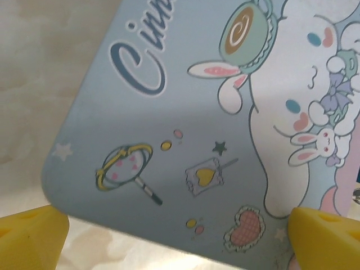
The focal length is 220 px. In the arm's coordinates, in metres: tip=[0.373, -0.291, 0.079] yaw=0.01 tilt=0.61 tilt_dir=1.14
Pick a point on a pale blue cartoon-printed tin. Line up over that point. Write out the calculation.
Pale blue cartoon-printed tin: pixel (168, 141)
Spot straight below the gripper: (178, 217)
Error right in the picture ≈ -0.008 m
Error up in the picture ≈ 0.032 m
Picture right, in the arm's axes = (cos(yaw), sin(yaw)) = (cos(0.01), sin(0.01)) = (1.000, 0.010)
Picture up, in the arm's axes = (-sin(yaw), cos(yaw)) = (-0.010, 1.000)
Move = error right × picture right + error up × picture up = -0.008 × (1.000, 0.010) + 0.032 × (-0.010, 1.000) = (-0.008, 0.032) m
Goal = tip + move = (0.373, -0.291) + (-0.008, 0.032) = (0.365, -0.259) m
Distance to move = √((-0.008)² + 0.032²) = 0.033 m
Lined up to begin with (within 0.02 m)? 0.033 ≥ 0.02, so no
